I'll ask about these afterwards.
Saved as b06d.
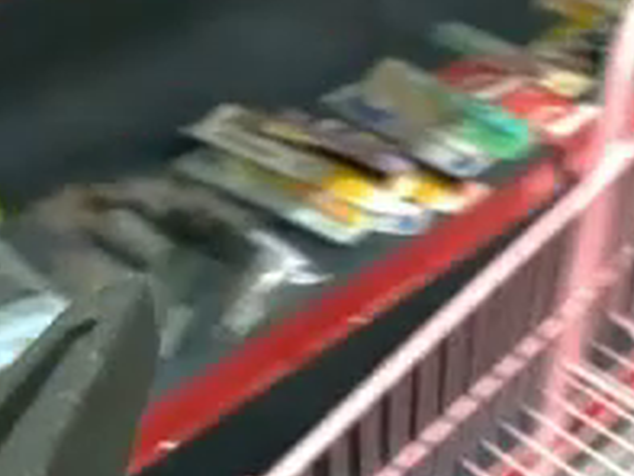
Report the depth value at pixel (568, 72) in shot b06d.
1225 mm
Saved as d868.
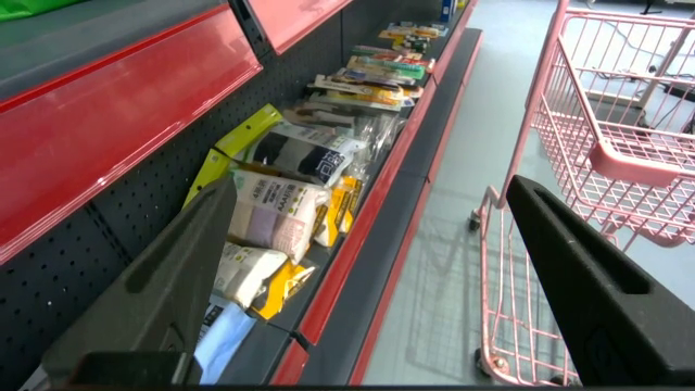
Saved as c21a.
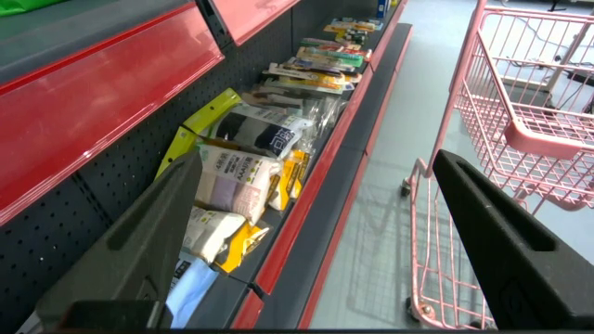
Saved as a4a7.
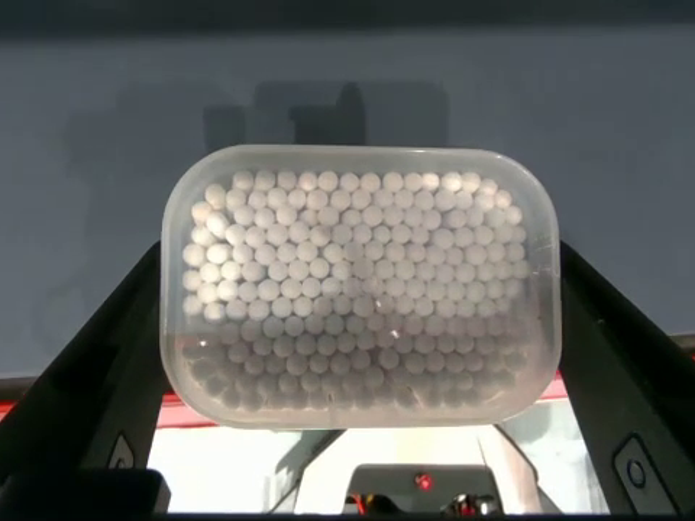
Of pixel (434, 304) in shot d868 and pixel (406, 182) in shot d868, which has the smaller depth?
pixel (434, 304) in shot d868
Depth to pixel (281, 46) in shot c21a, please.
1037 mm
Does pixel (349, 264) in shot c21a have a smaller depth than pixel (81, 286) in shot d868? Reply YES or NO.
NO
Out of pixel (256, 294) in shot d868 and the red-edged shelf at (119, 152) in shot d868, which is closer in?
the red-edged shelf at (119, 152) in shot d868
